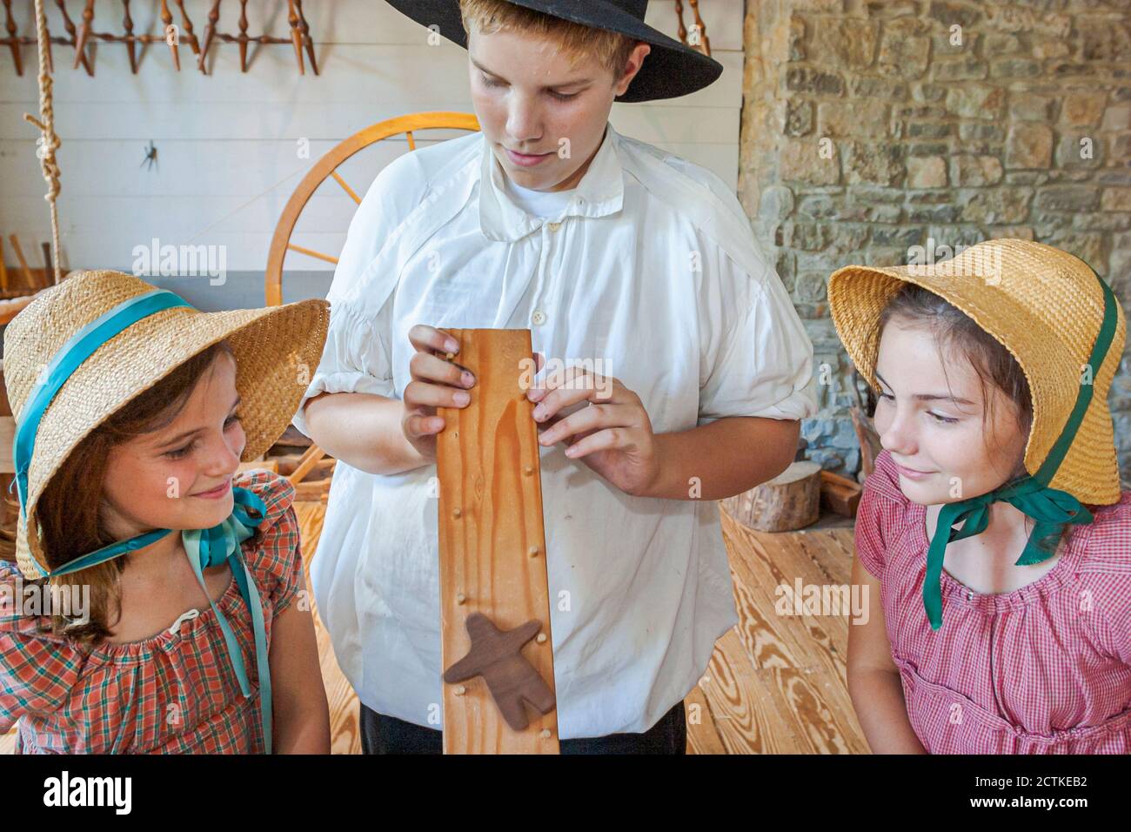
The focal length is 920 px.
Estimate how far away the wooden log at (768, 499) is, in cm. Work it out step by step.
Endpoints: (729, 516), (820, 466)
Physical size ≈ 37.2 cm
Apparent size = √((820 - 729)² + (516 - 466)²) = 104 px
Depth = focal length × physical size / apparent size = 920 × 37.2 / 104 = 329.1 cm
